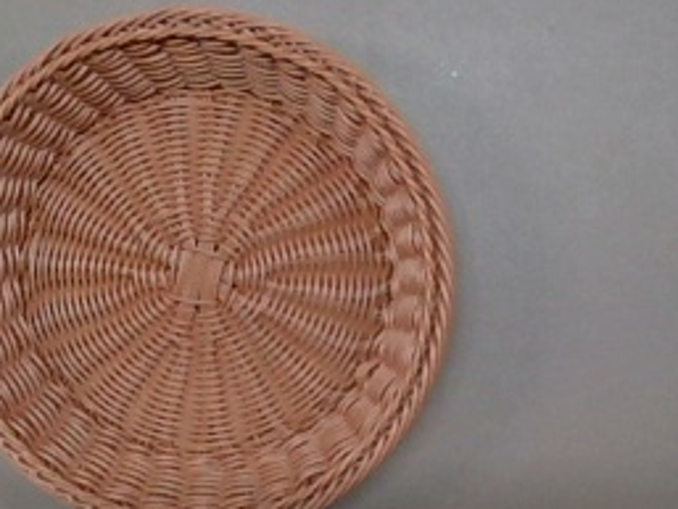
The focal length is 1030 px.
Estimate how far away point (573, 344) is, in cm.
61.8
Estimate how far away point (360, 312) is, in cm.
60.3
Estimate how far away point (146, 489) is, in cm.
59.5
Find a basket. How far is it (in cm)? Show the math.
Location: (193, 280)
Edge pixels: (62, 496), (323, 50)
Size in the image = sqrt((323 - 62)**2 + (496 - 50)**2) = 517 px
Actual size ~ 28.7 cm
Distance from the camera = focal length * actual size / size in the image = 1030 * 28.7 / 517 = 57.2 cm
